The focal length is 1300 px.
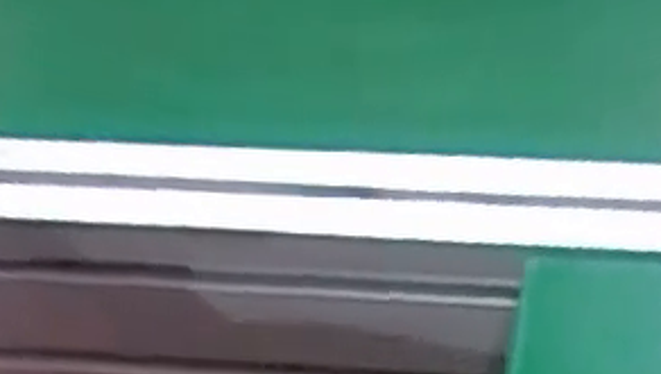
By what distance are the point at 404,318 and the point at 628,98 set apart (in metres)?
0.52

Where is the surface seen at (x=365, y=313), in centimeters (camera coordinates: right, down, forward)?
(1.1, 3.9, 39.6)

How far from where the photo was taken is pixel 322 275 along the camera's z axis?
0.39 meters

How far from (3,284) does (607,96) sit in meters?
0.52

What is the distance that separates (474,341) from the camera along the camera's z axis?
15.56 inches

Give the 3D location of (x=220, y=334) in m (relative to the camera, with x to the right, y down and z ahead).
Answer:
(-0.035, 0.047, 0.418)

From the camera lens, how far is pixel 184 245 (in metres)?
0.39

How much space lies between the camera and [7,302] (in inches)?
17.03

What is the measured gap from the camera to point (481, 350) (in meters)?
0.40

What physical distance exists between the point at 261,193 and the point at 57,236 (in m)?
0.06

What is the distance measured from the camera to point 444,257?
373 mm

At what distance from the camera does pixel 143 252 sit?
0.40m

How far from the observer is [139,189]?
41.0 cm

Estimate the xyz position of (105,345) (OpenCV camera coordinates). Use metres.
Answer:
(-0.074, 0.053, 0.438)

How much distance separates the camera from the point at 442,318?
0.39m

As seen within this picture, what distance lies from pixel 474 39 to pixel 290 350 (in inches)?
12.92

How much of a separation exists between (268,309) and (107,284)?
2.07 inches

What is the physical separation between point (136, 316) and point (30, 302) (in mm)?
36
